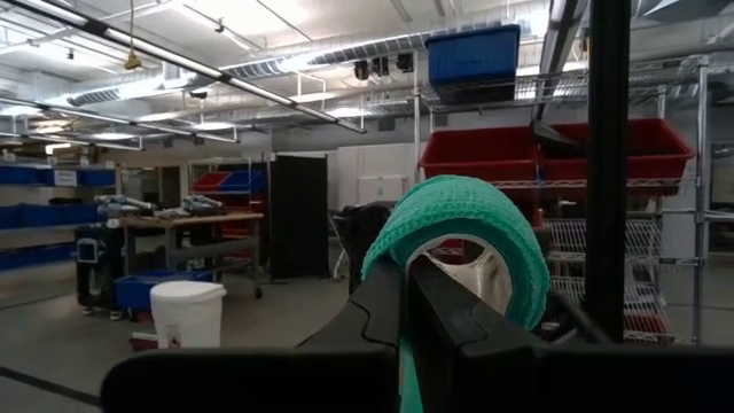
Input: Depth reading at the roll near <460, 234>, in feet? Format: JSON
Output: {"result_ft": 0.3}
Input: The surface at <286, 226> farther than the surface at <173, 38> by, in feet? Format: JSON
Output: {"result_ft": 2.6}
Input: camera to the surface at <296, 78> distance pls
Report lengths in feet. Format: JSON
Output: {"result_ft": 16.7}
Input: i need the depth for the surface at <340, 319>
Report lengths in feet. Format: JSON
Output: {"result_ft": 0.2}
